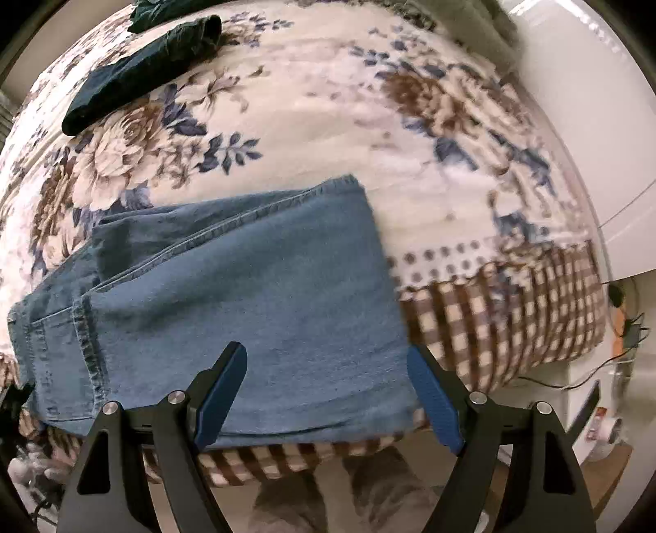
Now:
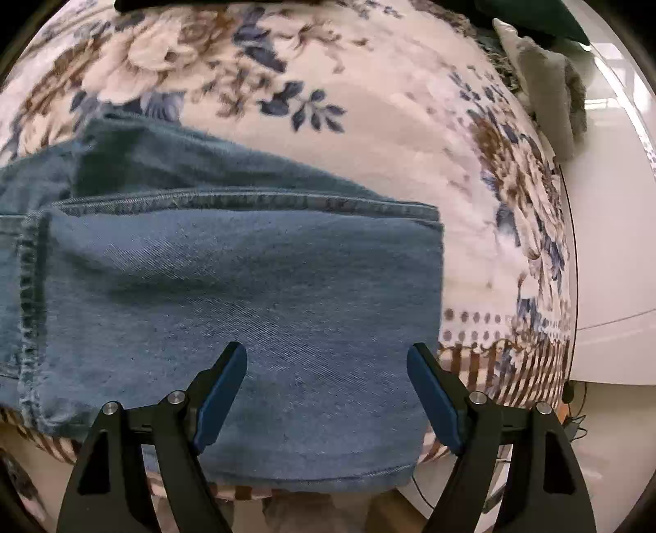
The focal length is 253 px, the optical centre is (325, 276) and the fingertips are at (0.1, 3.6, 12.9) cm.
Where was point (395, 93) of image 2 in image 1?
[297, 100]
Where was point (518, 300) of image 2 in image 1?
[496, 219]
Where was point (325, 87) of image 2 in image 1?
[238, 128]
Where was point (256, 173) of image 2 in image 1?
[206, 217]
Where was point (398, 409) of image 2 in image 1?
[366, 354]
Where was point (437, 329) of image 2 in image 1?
[392, 274]
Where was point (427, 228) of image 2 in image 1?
[344, 197]
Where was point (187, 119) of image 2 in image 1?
[156, 201]
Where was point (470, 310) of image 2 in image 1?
[434, 247]
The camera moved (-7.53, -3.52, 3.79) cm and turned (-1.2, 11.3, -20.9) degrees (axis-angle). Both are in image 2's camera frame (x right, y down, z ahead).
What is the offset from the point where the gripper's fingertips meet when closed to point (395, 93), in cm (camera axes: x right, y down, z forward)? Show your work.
Match in image 1: (297, 100)
Lens distortion: too large to triangulate
Depth by eye ≈ 20.5 cm
Right of the camera ≈ 7.3 cm
Down from the camera ≈ -19.1 cm
From the fingertips = (right, down, depth) - fingertips = (7.3, -19.1, 20.5) - (0.1, 3.6, 12.9) = (7.2, -22.7, 7.6) cm
Would closing now pinch that exact spot? no
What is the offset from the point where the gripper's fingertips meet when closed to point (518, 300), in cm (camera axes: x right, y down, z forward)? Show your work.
Match in image 1: (496, 219)
Lens distortion: too large to triangulate
Depth by eye ≈ 24.5 cm
Right of the camera ≈ 24.0 cm
Down from the camera ≈ 2.9 cm
From the fingertips = (right, down, depth) - fingertips = (24.0, 2.9, 24.5) - (0.1, 3.6, 12.9) = (23.9, -0.7, 11.6) cm
Would closing now pinch that exact spot? no
